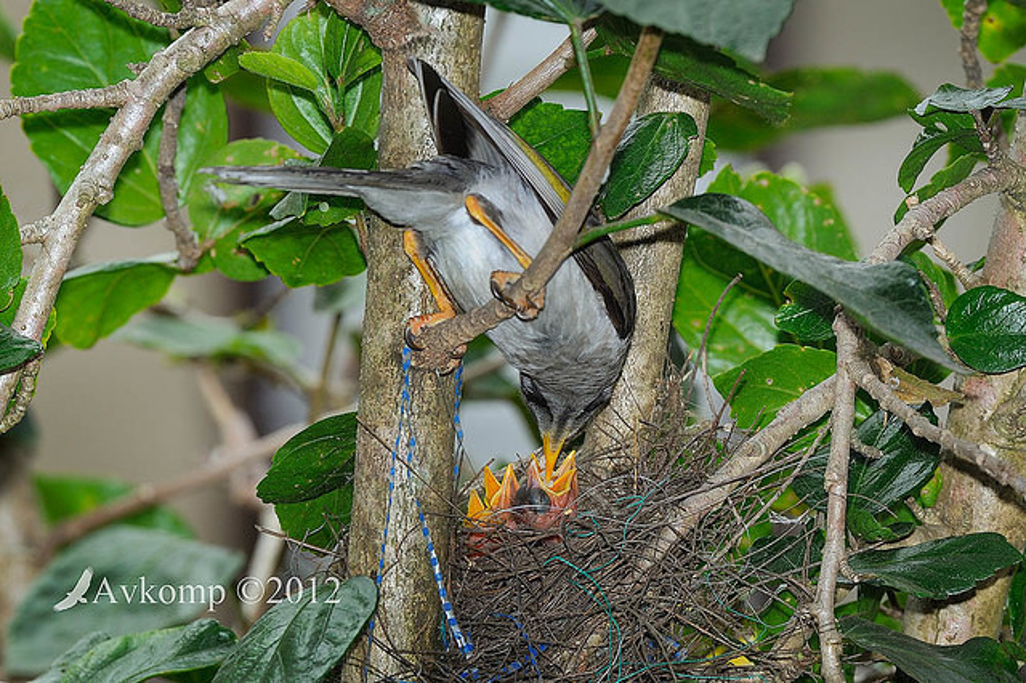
the surface at [382, 329] observed depth ... 71.7 cm
camera distance difference the noisy miner bird at pixel [488, 252] vs the green leaf at pixel [831, 274] ... 20.5 cm
further back: the surface at [525, 337] or the thin twig at pixel [560, 233] ... the surface at [525, 337]
the thin twig at pixel [560, 233] to the green leaf at pixel [831, 274] dist ... 10.4 cm
the surface at [759, 339] z-depth ... 93.0 cm
distance camera to the surface at [135, 37] ... 86.1 cm
